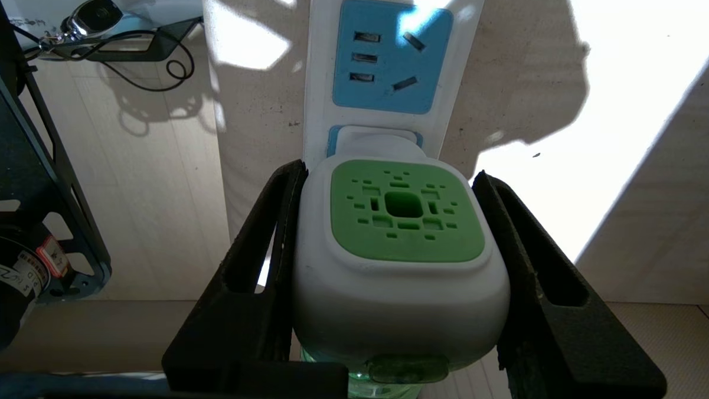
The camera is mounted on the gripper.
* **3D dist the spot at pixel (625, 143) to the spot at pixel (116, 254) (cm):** 151.0
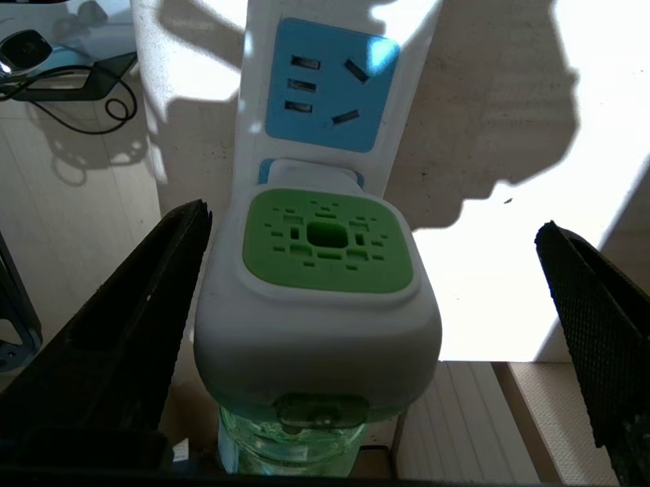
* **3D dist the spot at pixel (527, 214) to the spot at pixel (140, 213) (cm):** 107.9
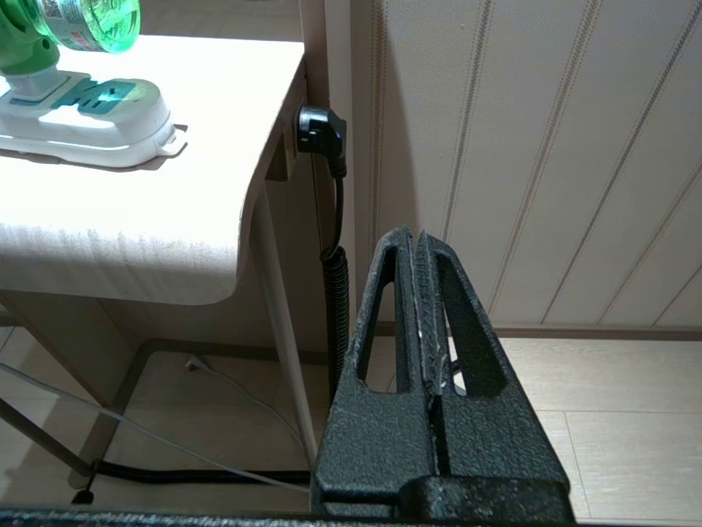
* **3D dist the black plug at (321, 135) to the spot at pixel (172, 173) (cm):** 11.1
